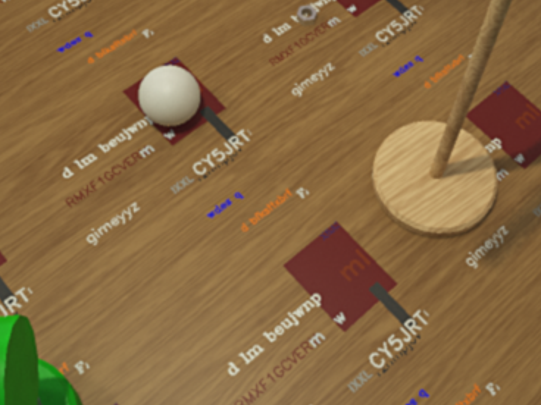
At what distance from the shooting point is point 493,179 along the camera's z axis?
2.124ft

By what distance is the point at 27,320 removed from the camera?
477mm

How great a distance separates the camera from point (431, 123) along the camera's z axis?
66.9 centimetres

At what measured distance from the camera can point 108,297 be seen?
2.048ft

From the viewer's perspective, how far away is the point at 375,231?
645 millimetres

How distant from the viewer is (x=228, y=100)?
27.37 inches
